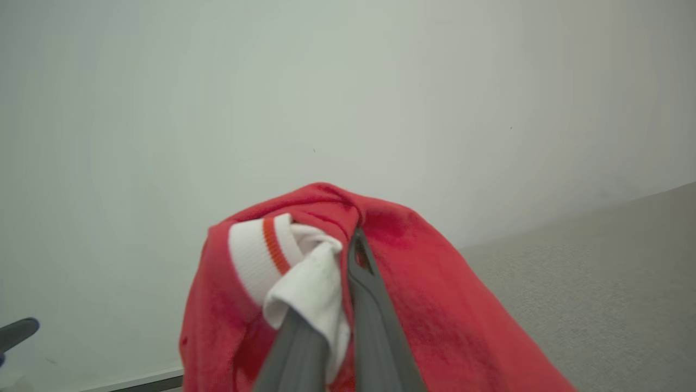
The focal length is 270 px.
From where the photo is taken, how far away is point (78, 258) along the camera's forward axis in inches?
26.31

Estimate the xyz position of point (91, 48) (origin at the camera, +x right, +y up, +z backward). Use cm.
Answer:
(-56.3, 37.7, -55.7)

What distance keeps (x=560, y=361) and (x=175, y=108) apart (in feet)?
2.664

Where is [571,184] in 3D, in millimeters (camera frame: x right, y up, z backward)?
(692, 103, -788)

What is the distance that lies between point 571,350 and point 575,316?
0.048 metres

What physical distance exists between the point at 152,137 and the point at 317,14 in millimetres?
482

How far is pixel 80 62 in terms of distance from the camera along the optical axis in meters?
0.561

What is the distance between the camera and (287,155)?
0.674 metres

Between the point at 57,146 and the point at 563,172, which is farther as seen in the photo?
the point at 563,172

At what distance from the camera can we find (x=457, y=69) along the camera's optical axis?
66.3 cm

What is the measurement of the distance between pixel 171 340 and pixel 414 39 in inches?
40.86

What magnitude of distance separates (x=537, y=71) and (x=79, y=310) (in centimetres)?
140.2

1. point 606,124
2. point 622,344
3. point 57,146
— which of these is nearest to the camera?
point 622,344

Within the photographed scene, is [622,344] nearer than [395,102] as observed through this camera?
Yes

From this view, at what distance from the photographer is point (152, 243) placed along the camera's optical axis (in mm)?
684

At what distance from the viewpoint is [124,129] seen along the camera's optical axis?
24.08 inches

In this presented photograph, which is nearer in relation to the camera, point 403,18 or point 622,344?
point 622,344

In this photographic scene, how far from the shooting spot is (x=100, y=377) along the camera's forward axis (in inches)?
29.81

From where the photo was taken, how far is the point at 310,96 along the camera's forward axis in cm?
64.4

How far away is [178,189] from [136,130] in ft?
0.532

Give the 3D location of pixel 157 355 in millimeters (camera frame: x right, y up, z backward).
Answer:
(-553, -404, -764)

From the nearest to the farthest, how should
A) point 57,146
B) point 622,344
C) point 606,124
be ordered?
point 622,344
point 57,146
point 606,124

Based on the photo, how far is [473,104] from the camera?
0.692 metres
